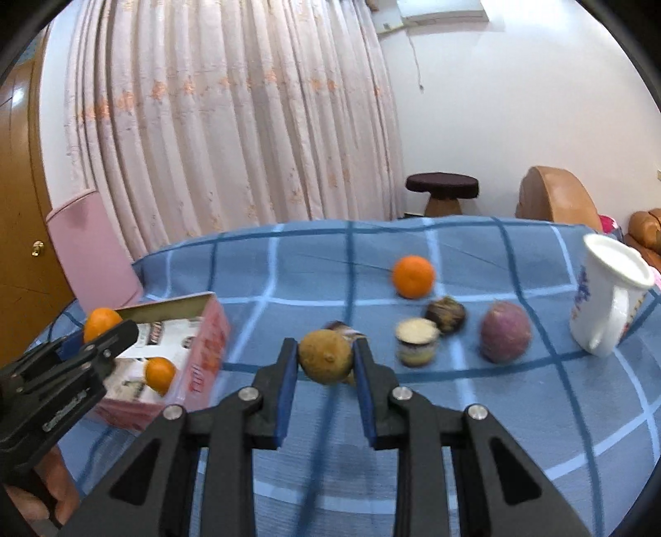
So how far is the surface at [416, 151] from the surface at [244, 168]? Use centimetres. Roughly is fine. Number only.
179
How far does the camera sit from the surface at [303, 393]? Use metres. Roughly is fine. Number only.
0.19
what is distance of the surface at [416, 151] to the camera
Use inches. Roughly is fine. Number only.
83
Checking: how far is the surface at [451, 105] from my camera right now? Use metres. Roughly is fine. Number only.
1.66
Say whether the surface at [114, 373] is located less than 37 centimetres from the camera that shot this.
yes
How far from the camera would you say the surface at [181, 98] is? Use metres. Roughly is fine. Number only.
0.78
